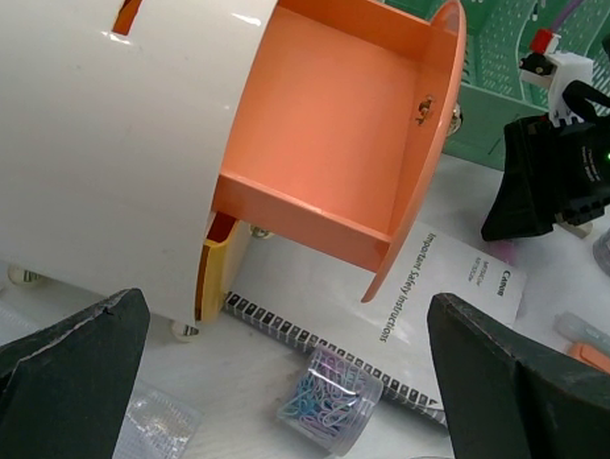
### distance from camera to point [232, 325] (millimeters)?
401 mm.

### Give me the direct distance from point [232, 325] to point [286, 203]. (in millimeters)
201 mm.

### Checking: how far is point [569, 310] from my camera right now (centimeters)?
49.4 cm.

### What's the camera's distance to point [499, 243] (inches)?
20.7 in.

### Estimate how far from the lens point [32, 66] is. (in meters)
0.212 m.

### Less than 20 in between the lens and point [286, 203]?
Yes.

